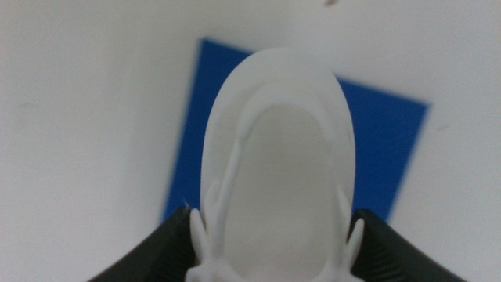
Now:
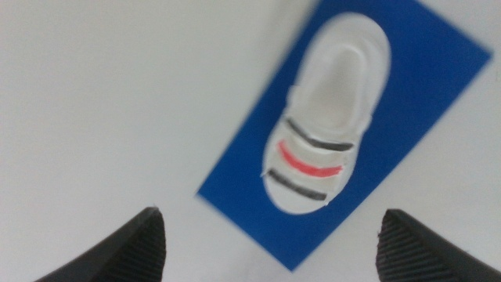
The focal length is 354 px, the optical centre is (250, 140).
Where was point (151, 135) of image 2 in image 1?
out of view
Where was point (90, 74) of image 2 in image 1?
out of view
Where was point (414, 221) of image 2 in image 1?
on the gripper
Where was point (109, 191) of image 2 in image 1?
out of view
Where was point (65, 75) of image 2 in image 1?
out of view
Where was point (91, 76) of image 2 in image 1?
out of view
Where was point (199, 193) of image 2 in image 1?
out of view
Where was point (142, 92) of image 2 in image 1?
out of view
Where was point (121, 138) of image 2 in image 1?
out of view
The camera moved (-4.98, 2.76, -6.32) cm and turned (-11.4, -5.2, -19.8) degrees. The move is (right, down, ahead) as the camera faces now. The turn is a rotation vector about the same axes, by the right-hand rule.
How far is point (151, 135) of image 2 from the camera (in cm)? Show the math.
Match in image 1: out of view, so can't triangulate
Depth: about 27.8 cm
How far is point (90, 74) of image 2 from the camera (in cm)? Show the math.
Match in image 1: out of view, so can't triangulate
Depth: about 27.8 cm
